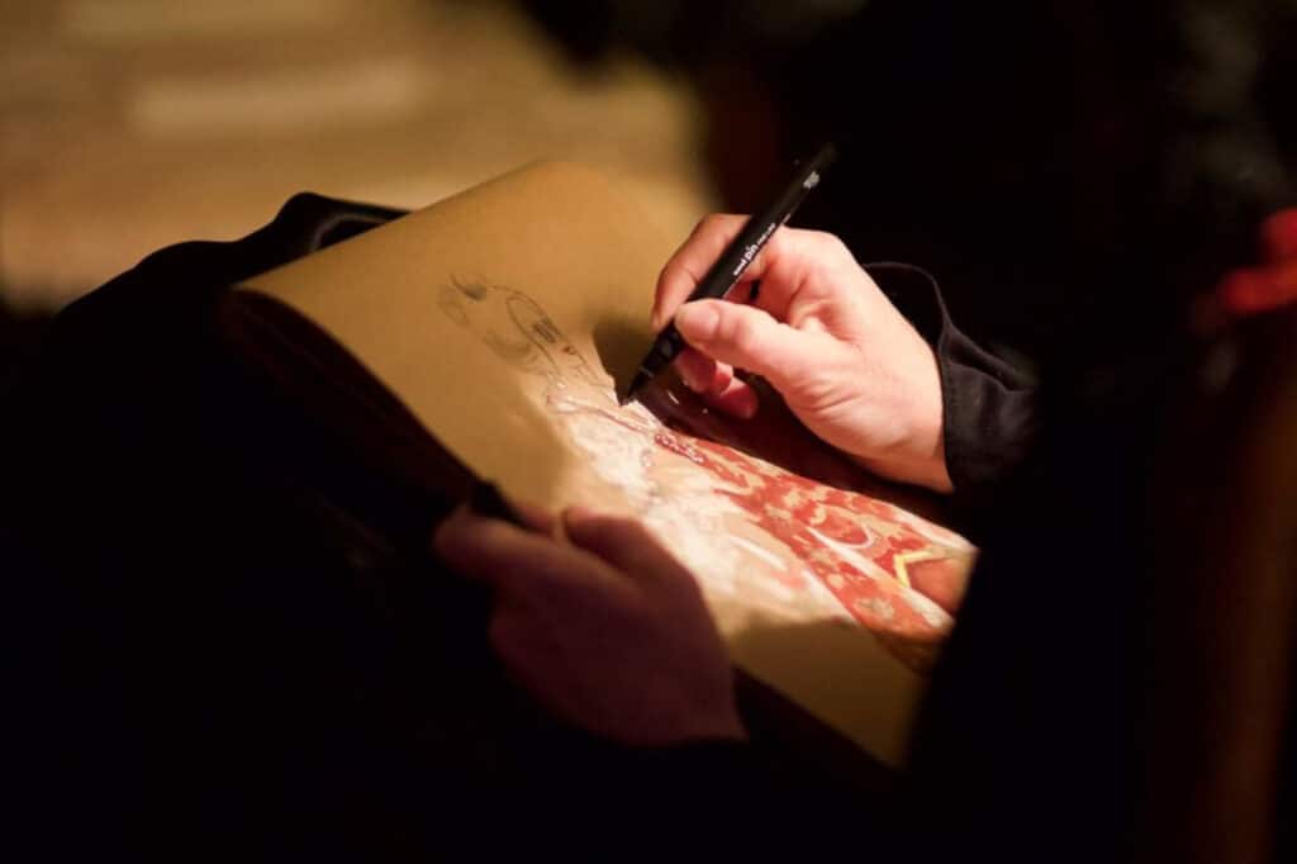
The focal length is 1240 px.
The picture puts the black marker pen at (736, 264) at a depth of 482 millimeters.
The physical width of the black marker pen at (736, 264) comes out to 11 millimeters.
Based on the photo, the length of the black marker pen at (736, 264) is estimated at 130 millimeters.
